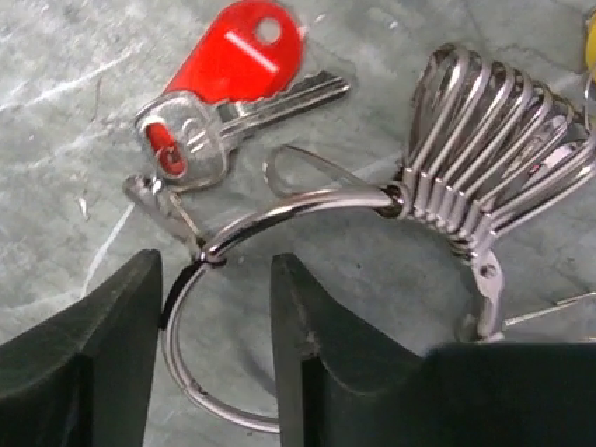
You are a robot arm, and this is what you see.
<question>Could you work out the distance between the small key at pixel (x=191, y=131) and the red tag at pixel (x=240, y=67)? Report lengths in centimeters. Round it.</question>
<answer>About 2 cm apart.</answer>
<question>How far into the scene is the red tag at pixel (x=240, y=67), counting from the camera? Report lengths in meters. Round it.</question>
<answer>0.14 m, roughly.</answer>
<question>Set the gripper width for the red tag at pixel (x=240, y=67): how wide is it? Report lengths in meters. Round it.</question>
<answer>Maybe 0.02 m.</answer>
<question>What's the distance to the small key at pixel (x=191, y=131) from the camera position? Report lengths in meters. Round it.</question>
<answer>Its depth is about 0.15 m.</answer>
